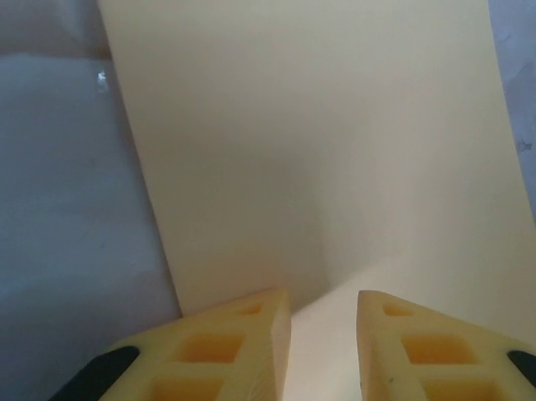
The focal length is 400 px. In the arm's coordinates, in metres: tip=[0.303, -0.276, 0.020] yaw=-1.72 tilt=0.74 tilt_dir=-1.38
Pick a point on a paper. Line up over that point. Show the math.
Paper: pixel (304, 58)
Going straight down, the gripper lands at: (307, 297)
Gap right in the image ≈ 0.000 m
Gap up in the image ≈ 0.057 m
Image right, in the arm's axes = (cos(yaw), sin(yaw)) = (cos(-1.72), sin(-1.72)) = (-0.149, -0.989)
Image up, in the arm's axes = (-sin(yaw), cos(yaw)) = (0.989, -0.149)
Move = gap right × image right + gap up × image up = 0.000 × (-0.149, -0.989) + 0.057 × (0.989, -0.149) = (0.056, -0.008) m
New position = tip + move = (0.303, -0.276) + (0.056, -0.008) = (0.359, -0.284) m
Length of the move = √(0.056² + (-0.008)²) = 0.057 m
Lined up before moving (within 0.02 m)? 0.057 ≥ 0.02, so no
